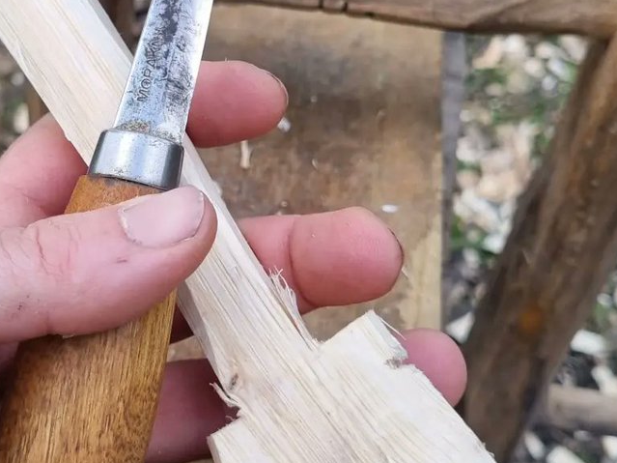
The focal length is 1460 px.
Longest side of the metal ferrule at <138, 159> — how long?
17 millimeters.

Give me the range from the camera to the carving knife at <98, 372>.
271 millimeters.

